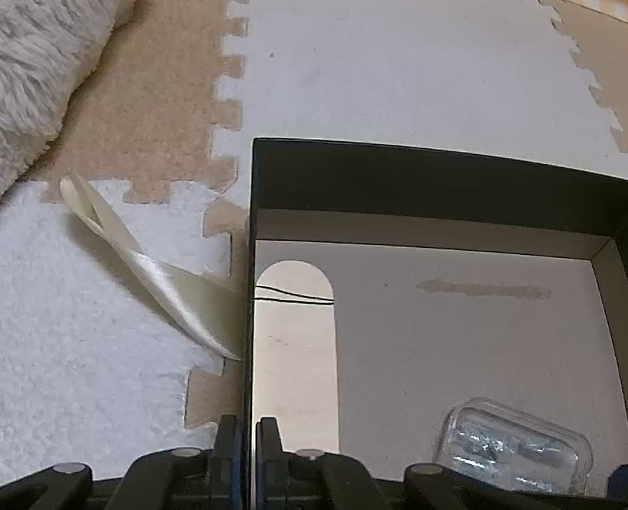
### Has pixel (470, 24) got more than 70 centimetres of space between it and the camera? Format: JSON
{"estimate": false}

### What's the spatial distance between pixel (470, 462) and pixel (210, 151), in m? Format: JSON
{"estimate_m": 0.201}

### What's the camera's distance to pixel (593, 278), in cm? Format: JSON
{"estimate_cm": 26.6}

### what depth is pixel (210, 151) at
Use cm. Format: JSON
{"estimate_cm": 27.9}

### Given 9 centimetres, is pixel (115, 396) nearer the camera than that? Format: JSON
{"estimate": false}

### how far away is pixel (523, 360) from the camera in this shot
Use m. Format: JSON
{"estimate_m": 0.235}

